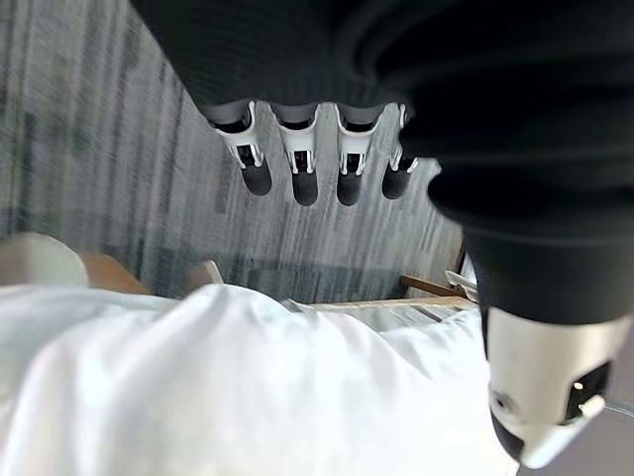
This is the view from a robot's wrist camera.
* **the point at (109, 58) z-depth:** 509 millimetres
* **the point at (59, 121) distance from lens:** 486 millimetres
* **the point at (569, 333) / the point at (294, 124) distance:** 116 millimetres
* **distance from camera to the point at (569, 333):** 63 millimetres
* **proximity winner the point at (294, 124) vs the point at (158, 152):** The point at (294, 124)
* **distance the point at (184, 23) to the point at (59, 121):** 599 millimetres
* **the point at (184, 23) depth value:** 59 millimetres
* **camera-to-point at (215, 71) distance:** 71 millimetres
